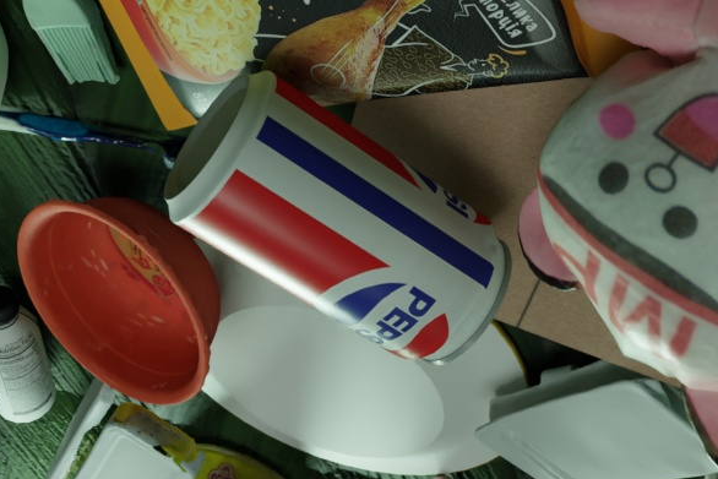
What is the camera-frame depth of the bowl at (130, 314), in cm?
60.7
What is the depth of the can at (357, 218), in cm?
45.8
